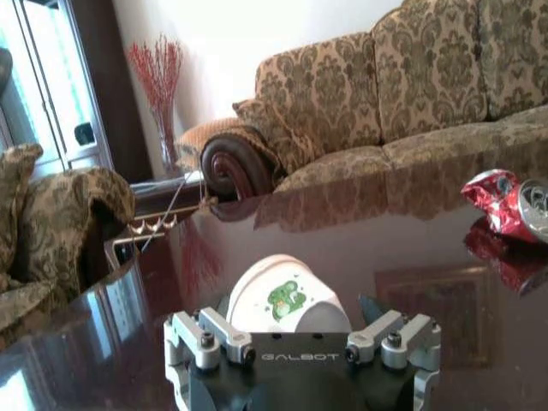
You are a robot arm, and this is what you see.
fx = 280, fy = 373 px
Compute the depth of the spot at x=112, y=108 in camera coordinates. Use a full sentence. The estimated depth of the spot at x=112, y=108 from the camera is 2.15 metres.
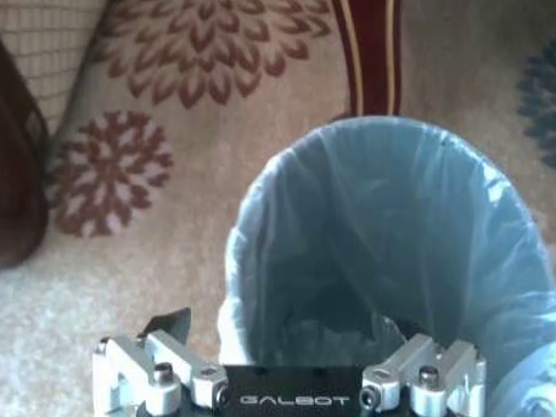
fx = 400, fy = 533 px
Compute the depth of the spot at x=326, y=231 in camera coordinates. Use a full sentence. The estimated depth of the spot at x=326, y=231 from the camera is 0.46 metres.
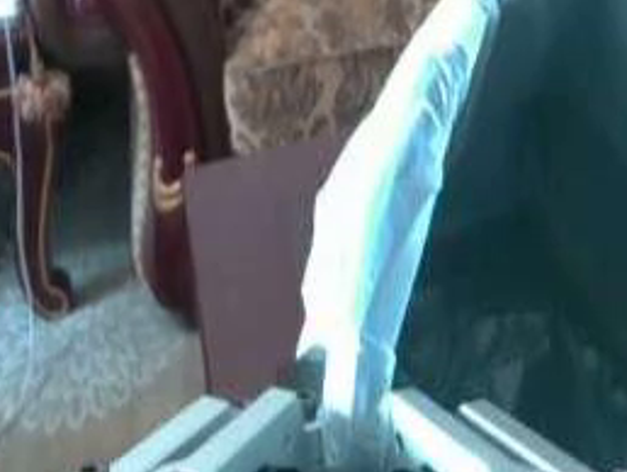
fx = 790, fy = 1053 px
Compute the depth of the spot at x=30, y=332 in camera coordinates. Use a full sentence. The estimated depth of the spot at x=30, y=332 from the camera is 1.64 metres.
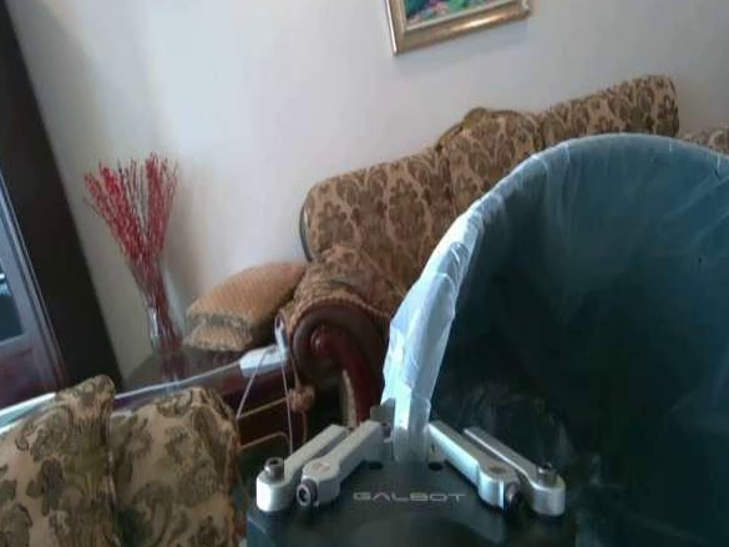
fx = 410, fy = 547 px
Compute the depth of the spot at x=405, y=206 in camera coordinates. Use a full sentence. The estimated depth of the spot at x=405, y=206 from the camera is 2.00 metres.
